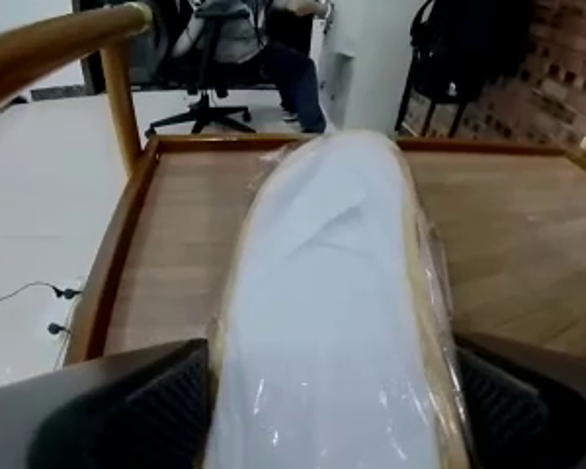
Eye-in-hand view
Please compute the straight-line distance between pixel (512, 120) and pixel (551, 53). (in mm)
319
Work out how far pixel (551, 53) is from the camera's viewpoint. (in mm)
721
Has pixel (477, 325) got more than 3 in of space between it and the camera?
yes
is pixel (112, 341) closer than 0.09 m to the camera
no
